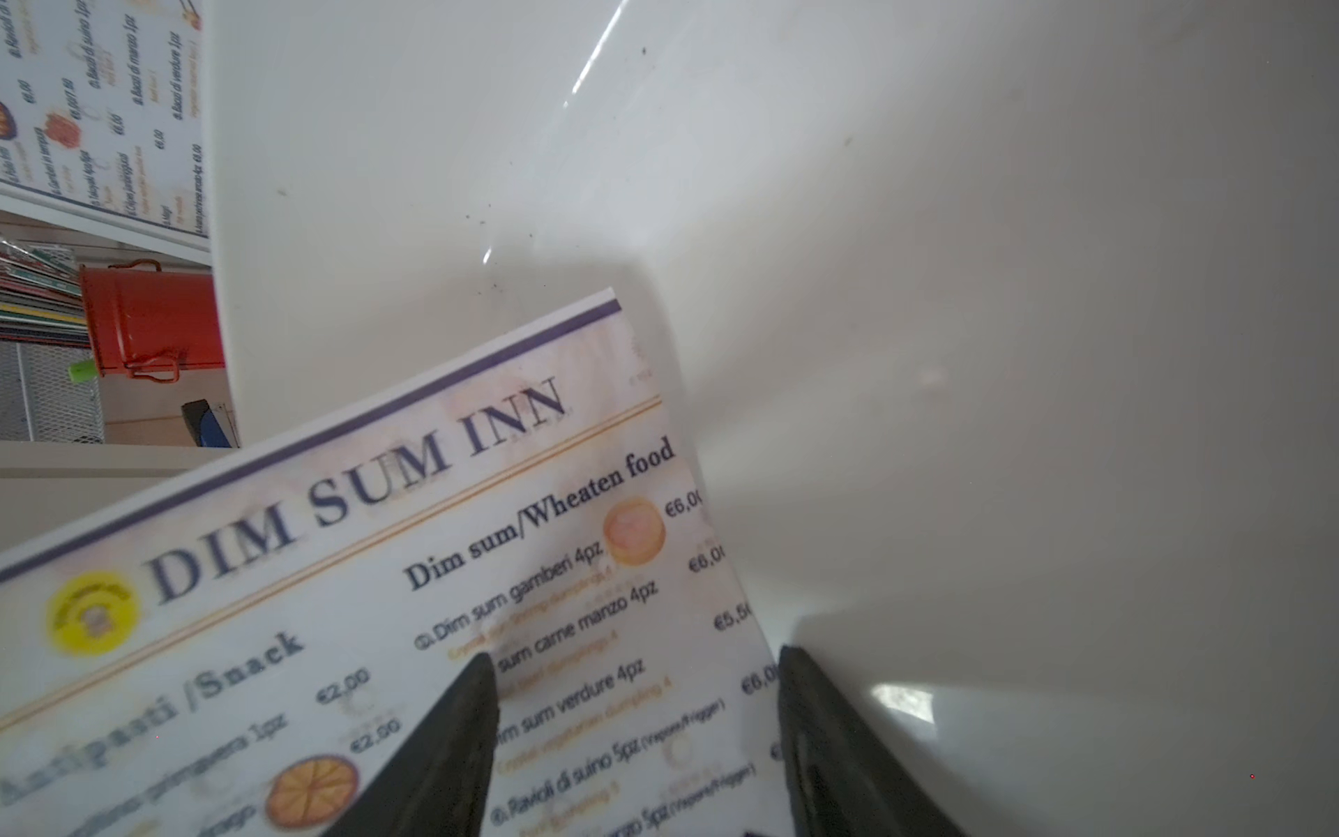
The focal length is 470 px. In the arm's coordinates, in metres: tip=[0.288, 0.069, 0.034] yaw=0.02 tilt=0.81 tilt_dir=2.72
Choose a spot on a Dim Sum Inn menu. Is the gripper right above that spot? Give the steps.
Dim Sum Inn menu: at (239, 629)
Spot straight below the gripper: (671, 660)
Gap right in the picture ≈ -0.062 m
Gap up in the picture ≈ 0.008 m
Picture right, in the arm's axes = (cos(yaw), sin(yaw)) = (cos(0.02), sin(0.02)) = (1.000, 0.020)
Picture up, in the arm's axes = (-sin(yaw), cos(yaw)) = (-0.020, 1.000)
Move = gap right * picture right + gap up * picture up = -0.062 * (1.000, 0.020) + 0.008 * (-0.020, 1.000) = (-0.062, 0.007) m
New position = tip + move = (0.288, 0.069) + (-0.062, 0.007) = (0.226, 0.076) m
Distance to move = sqrt((-0.062)^2 + 0.007^2) = 0.062 m
Lined up (within 0.02 m)? 0.062 >= 0.02, so no
